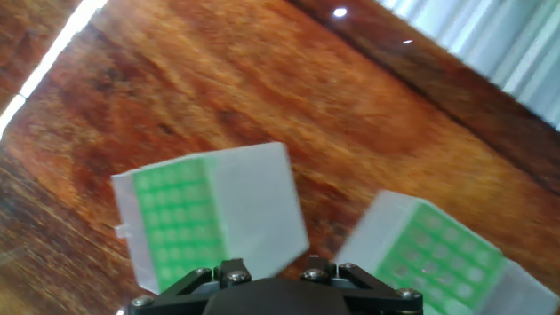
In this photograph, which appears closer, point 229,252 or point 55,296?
point 229,252

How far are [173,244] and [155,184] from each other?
54 millimetres

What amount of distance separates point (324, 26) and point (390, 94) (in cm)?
11.2

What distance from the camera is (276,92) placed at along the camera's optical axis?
1.553 ft

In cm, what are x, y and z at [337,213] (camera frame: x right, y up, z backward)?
(6.8, -6.7, -47.7)

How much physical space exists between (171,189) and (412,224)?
0.208 m

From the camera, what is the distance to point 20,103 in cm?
47.0

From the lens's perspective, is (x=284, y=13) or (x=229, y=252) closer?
(x=229, y=252)

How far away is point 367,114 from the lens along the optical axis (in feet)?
1.559

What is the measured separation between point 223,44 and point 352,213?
251 millimetres

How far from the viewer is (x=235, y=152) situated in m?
0.363

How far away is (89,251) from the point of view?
0.475 metres

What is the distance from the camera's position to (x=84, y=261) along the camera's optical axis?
475mm

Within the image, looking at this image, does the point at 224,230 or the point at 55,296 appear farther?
the point at 55,296

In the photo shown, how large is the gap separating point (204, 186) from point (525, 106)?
1.291 ft

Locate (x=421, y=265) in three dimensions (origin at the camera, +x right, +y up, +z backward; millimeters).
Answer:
(121, -93, -345)

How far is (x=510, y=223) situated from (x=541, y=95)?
157 millimetres

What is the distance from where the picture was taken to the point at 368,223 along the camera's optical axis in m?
0.444

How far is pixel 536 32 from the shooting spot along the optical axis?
0.479 meters

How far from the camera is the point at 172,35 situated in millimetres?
470

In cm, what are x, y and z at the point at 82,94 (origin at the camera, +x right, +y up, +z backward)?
(-23.0, 7.4, -47.1)
